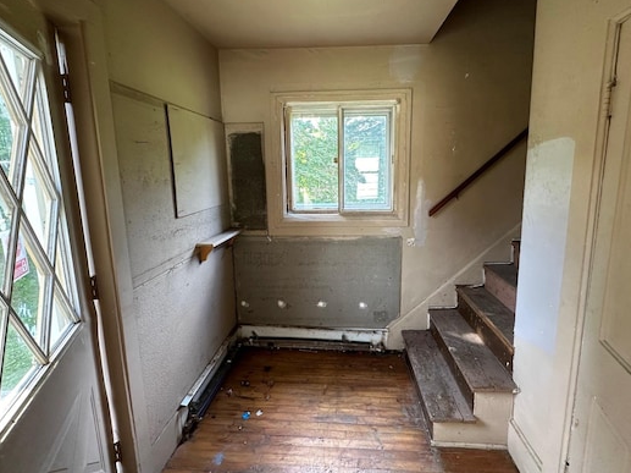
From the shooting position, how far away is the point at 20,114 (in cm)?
94

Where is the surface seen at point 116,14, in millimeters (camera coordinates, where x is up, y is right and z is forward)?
(920, -817, 1280)

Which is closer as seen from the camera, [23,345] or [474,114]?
[23,345]

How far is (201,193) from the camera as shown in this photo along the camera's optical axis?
2113 mm

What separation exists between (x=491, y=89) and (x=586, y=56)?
49.7 inches

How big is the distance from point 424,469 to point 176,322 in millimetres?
1511

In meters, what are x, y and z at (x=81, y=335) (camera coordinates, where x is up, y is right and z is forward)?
(-0.36, -0.86, 1.22)

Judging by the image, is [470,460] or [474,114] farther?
[474,114]

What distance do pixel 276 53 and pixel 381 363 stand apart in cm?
251

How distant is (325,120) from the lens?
8.06ft

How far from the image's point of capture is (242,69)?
2.35 m

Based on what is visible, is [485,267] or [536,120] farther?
[485,267]

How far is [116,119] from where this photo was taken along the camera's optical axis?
1.29m

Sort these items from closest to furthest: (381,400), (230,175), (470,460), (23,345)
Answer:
1. (23,345)
2. (470,460)
3. (381,400)
4. (230,175)

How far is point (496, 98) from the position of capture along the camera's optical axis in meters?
2.18

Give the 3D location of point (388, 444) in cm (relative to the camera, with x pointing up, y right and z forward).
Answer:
(-113, 41, 178)

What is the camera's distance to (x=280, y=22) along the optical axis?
6.05ft

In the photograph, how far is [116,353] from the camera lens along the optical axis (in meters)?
1.36

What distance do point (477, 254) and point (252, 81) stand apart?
2210 mm

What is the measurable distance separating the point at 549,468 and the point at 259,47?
9.57ft

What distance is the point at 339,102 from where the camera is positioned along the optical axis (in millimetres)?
2337

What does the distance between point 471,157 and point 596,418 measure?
1735 mm

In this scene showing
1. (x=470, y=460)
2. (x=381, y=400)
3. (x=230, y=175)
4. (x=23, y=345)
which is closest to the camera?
(x=23, y=345)
